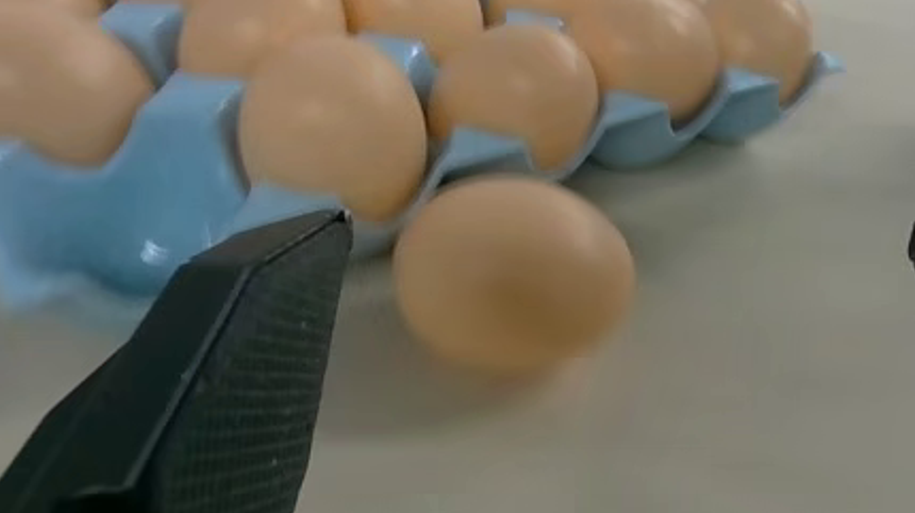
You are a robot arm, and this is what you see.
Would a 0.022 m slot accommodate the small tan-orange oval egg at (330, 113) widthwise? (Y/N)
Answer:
N
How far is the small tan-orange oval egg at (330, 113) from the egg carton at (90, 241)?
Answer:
0.06 m
